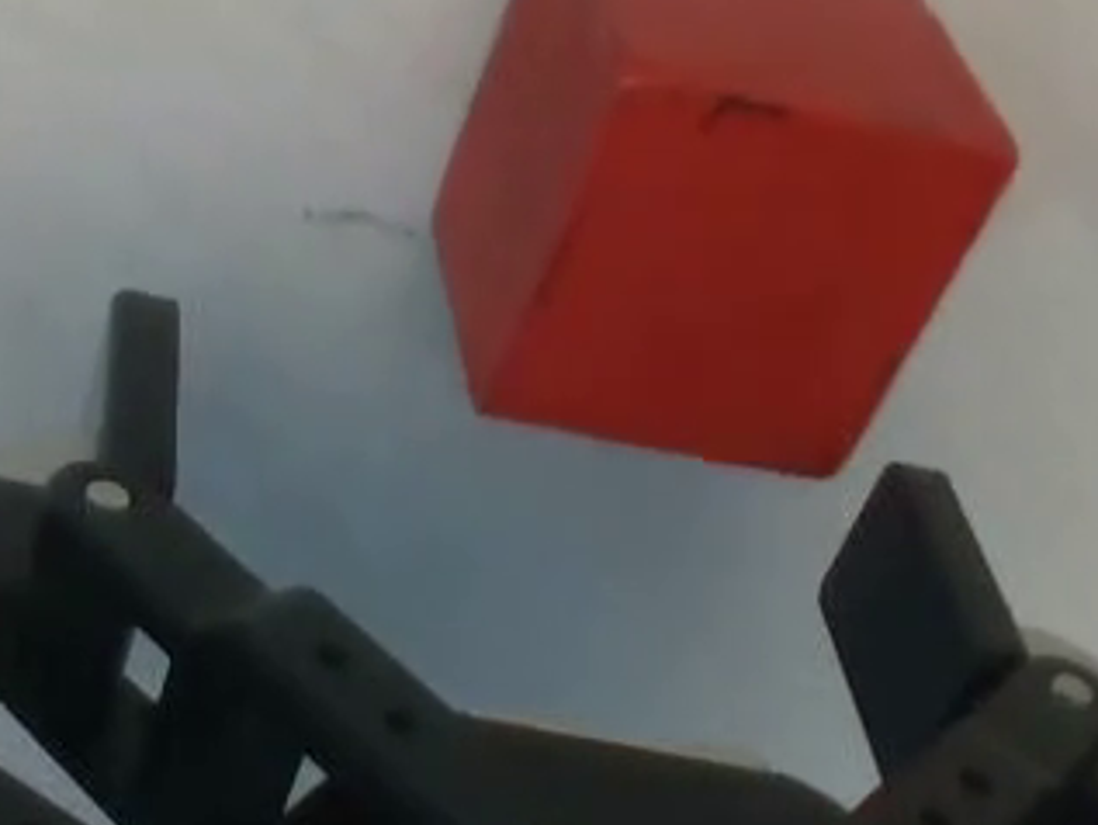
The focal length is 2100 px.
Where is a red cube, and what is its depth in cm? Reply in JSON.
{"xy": [732, 161], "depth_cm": 23.6}
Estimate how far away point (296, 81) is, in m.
0.282
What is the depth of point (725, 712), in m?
0.367
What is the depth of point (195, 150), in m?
0.288
